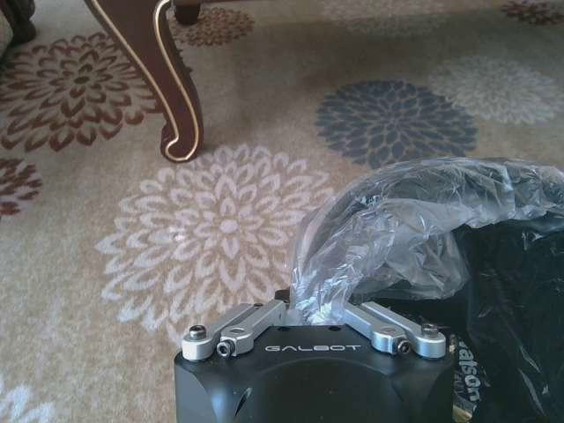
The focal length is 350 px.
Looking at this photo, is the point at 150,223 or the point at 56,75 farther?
the point at 56,75

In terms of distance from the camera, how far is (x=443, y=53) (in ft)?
3.432

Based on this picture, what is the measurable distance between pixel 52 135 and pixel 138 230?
0.387 meters

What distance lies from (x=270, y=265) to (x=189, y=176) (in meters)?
0.273

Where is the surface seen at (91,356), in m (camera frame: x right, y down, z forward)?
(-0.273, 0.199, 0.489)

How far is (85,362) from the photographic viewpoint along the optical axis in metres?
0.484

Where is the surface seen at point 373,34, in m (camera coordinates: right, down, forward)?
(0.292, -0.591, 1.126)

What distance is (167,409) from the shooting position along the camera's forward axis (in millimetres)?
448

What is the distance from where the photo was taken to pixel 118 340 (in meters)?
0.504

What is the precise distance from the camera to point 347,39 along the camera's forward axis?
1109mm

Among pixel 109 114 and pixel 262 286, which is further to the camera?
pixel 109 114

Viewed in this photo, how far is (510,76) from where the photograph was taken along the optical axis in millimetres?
963

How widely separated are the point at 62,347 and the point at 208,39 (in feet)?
3.204

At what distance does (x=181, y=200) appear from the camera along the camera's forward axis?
0.676m

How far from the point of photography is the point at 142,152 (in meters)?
0.764

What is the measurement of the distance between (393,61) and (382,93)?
18.3cm

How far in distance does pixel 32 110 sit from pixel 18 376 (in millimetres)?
676

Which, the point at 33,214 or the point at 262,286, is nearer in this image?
the point at 262,286

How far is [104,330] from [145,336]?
2.55 inches

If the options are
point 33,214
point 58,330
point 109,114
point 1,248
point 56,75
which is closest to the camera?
point 58,330

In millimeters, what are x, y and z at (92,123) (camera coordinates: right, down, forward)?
(-460, -222, 830)

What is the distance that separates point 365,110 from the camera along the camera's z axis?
86.2 cm

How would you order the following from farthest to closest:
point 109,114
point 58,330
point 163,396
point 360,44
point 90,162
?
1. point 360,44
2. point 109,114
3. point 90,162
4. point 58,330
5. point 163,396
